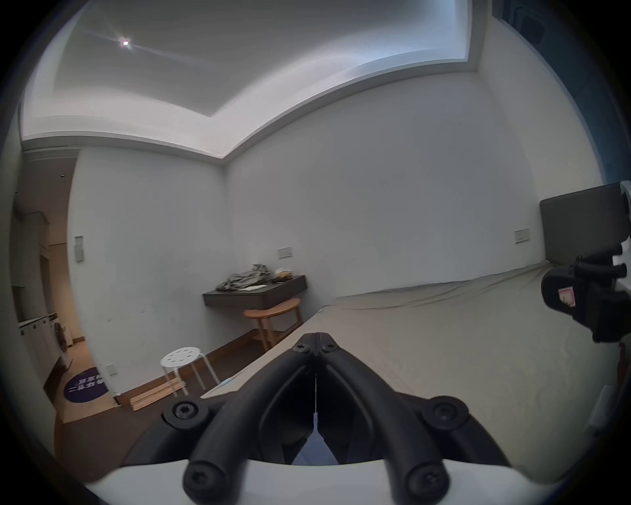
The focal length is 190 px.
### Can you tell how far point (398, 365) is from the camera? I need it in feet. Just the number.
1.8

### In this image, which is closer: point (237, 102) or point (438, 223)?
point (438, 223)

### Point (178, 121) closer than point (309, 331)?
No.

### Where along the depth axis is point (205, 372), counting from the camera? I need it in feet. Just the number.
4.5

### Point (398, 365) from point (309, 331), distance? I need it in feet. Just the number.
1.9

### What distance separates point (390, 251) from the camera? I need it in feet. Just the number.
4.6

